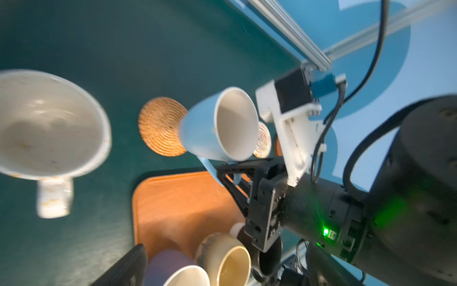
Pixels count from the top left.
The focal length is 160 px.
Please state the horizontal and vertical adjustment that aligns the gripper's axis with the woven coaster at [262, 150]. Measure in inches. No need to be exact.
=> right 5 inches, down 5 inches
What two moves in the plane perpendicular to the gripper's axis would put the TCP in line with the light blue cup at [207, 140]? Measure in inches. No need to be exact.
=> left 1 inch, up 1 inch
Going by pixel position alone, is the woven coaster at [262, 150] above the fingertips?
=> yes
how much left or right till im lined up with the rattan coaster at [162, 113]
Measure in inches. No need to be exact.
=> left 5 inches
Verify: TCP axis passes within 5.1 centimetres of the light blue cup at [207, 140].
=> yes
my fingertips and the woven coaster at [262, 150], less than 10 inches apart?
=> no
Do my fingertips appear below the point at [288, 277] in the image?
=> no
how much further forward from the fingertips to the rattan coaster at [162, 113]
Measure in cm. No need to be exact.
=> 24 centimetres
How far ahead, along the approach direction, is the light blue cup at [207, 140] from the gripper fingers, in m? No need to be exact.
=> 0.11 metres
